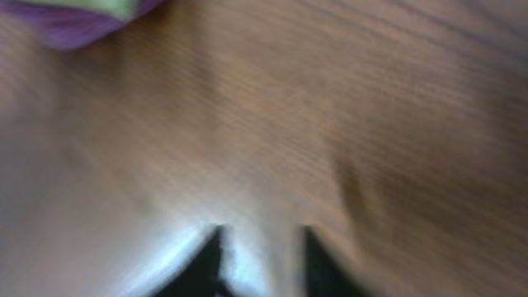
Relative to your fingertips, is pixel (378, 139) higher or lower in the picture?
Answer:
higher
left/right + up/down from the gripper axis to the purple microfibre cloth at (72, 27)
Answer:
164 millimetres to the left, 70 millimetres up
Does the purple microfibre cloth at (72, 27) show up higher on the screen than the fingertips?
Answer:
yes
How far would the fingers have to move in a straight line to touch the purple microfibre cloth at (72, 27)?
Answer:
251 millimetres
